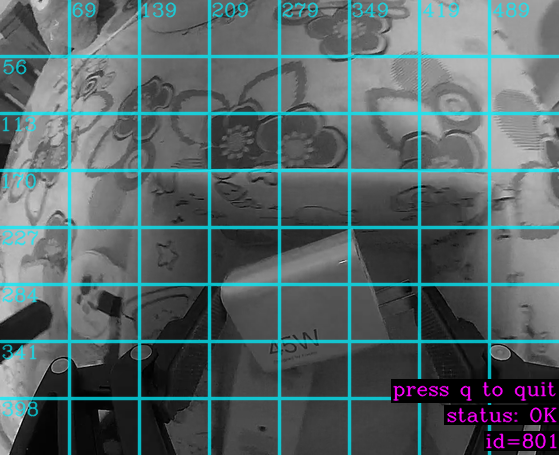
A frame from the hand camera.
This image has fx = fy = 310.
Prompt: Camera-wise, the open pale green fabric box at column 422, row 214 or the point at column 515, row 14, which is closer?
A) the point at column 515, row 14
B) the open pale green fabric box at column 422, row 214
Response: B

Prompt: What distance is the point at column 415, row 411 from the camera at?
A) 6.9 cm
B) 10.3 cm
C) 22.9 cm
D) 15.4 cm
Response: D

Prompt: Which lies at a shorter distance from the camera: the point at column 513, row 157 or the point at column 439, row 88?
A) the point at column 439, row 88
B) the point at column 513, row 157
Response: B

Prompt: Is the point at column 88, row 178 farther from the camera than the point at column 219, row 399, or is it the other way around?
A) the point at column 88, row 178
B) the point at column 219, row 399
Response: A

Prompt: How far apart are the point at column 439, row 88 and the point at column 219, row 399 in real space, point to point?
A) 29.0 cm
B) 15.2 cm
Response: A

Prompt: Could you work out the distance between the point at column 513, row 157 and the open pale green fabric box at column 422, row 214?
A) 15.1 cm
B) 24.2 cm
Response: A

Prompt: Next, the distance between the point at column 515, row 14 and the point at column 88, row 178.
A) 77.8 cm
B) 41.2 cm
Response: A

